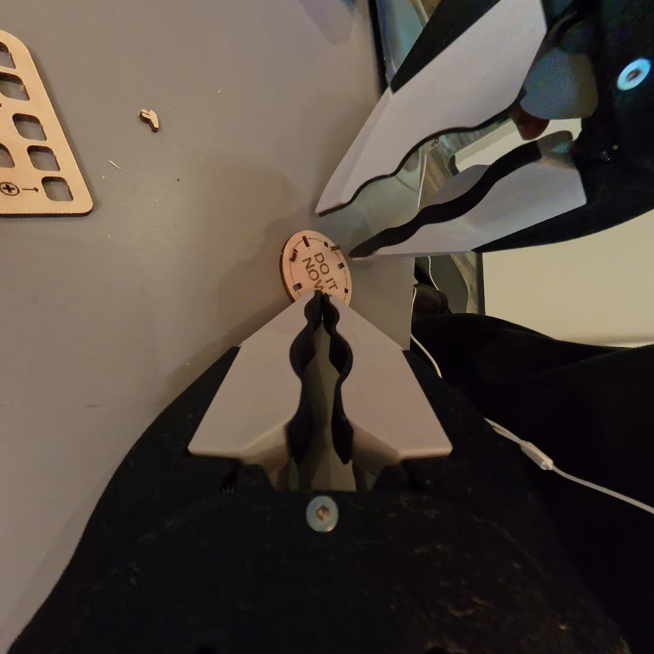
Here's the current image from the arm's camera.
Please tell me the depth of the spot at pixel (x=7, y=472) as seen from the camera. Answer: about 7.0 cm
Need the closer of the spot at pixel (x=53, y=263) and the spot at pixel (x=347, y=182) to the camera. Answer: the spot at pixel (x=53, y=263)
Estimate the camera's range to the spot at pixel (x=11, y=441). Answer: about 7.1 cm
What's the as-the-crow-flies distance from the spot at pixel (x=347, y=182) to the spot at pixel (x=61, y=385)? Answer: about 12.6 cm
Determine whether the spot at pixel (x=497, y=217) is positioned at a distance of less than 20 cm from the camera. Yes or no? Answer: yes
Relative to the camera, is the spot at pixel (x=430, y=333) farther off than the spot at pixel (x=61, y=385)? Yes or no? Answer: yes
What is the distance between the spot at pixel (x=11, y=441) and the spot at pixel (x=497, y=217), measured point to point? Answer: about 17.3 cm
Estimate how far the spot at pixel (x=53, y=263) lies from the spot at pixel (x=7, y=472) in the physical scene. Answer: about 5.7 cm
